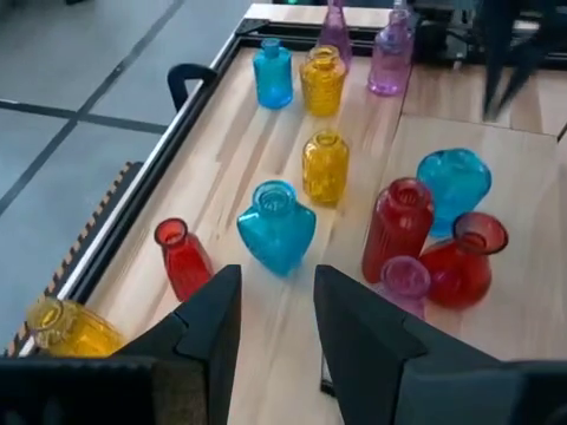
The gripper's remaining advance to be level with the slim red vase located at (187, 259) is 29.0 cm.
The lateral correction needed for the slim red vase located at (187, 259) is to the left.
